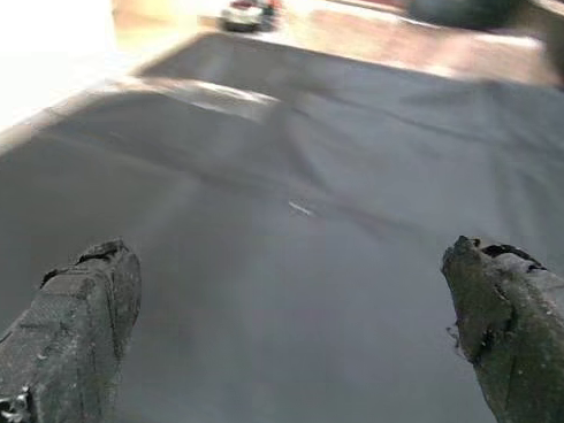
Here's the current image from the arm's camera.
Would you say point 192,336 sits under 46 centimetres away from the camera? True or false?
True
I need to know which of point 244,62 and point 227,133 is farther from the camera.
Point 244,62
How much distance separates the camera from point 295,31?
Approx. 90.3 centimetres
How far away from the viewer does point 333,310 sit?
Approx. 23.4 centimetres
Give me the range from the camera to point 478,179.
Approx. 35.9 centimetres
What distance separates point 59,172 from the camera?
Approx. 30.7 centimetres
